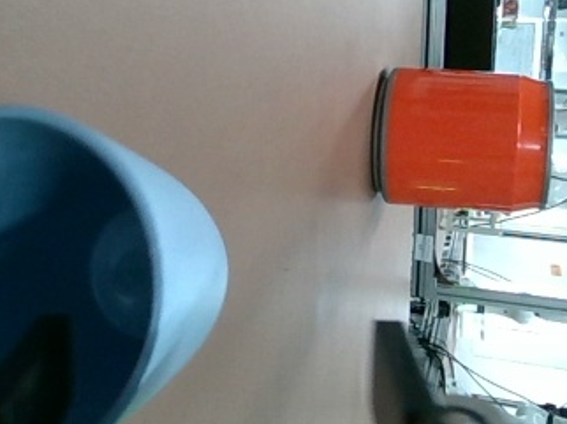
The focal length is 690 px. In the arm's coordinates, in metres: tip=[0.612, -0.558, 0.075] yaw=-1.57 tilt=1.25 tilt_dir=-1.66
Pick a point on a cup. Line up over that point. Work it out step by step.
Cup: pixel (14, 275)
Where the gripper would land: (170, 362)
Offset right in the image ~ 0.013 m (as if seen from straight overhead; perspective puts the point's pixel left of the landing spot)
Offset up in the image ~ 0.011 m
Image right, in the arm's axes = (cos(yaw), sin(yaw)) = (cos(-1.57), sin(-1.57)) = (0.001, -1.000)
Image up, in the arm's axes = (-sin(yaw), cos(yaw)) = (1.000, 0.001)
Move = offset right * image right + offset up * image up = 0.013 * (0.001, -1.000) + 0.011 * (1.000, 0.001) = (0.011, -0.013) m
Target = tip + move = (0.612, -0.558) + (0.011, -0.013) = (0.623, -0.571) m
Distance to move = sqrt(0.011**2 + (-0.013)**2) = 0.017 m
Lined up before moving (within 0.02 m)? 0.017 < 0.02, so yes
